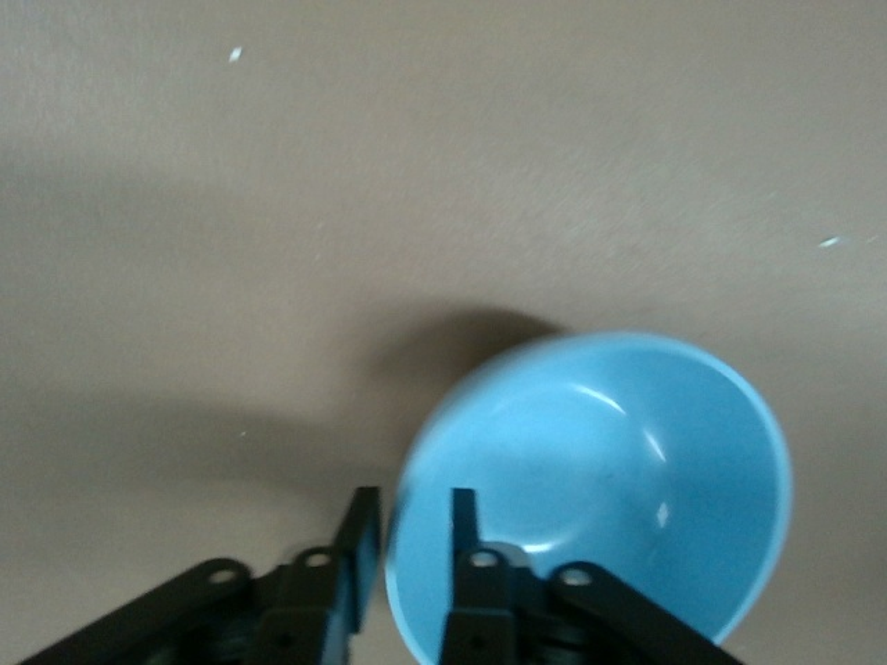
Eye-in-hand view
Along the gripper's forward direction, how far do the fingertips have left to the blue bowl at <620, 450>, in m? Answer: 0.039 metres.
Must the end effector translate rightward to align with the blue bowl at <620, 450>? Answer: Yes.
